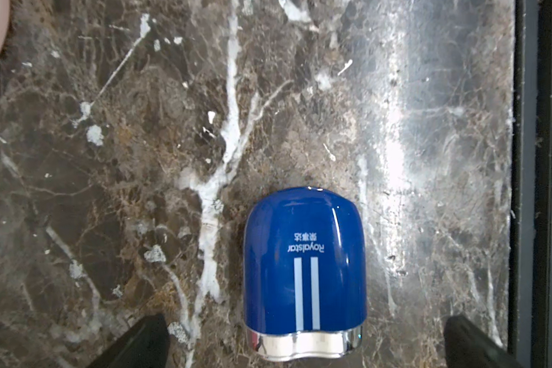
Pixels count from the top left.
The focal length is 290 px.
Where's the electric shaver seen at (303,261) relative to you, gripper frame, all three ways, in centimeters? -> left by 0.1 cm, up by 0.2 cm, forward by 2.7 cm
